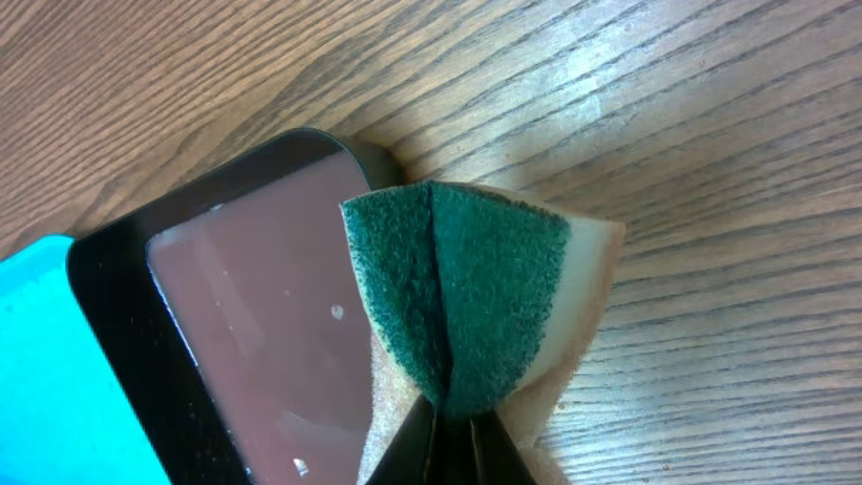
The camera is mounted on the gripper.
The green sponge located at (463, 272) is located 0.033 metres from the end effector's fingertips.
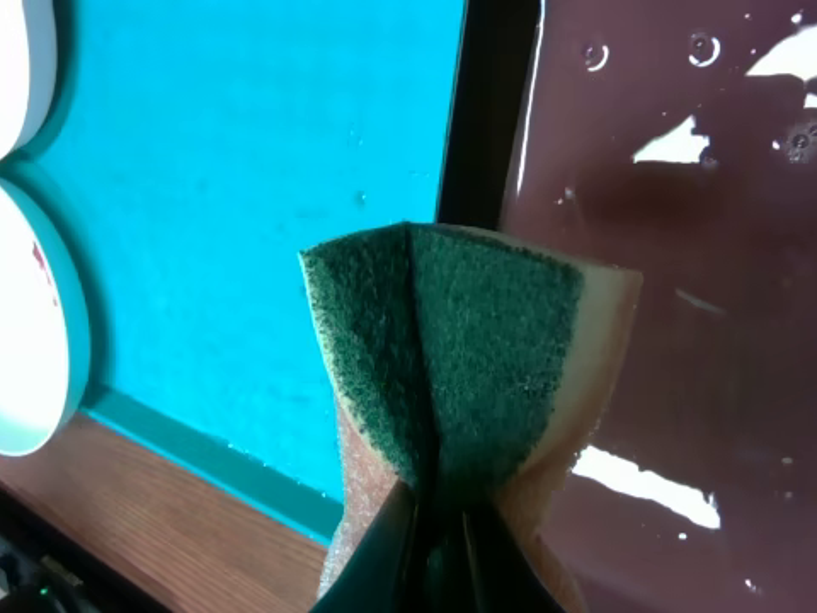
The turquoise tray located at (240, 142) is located 0.202 metres from the end effector's fingertips.
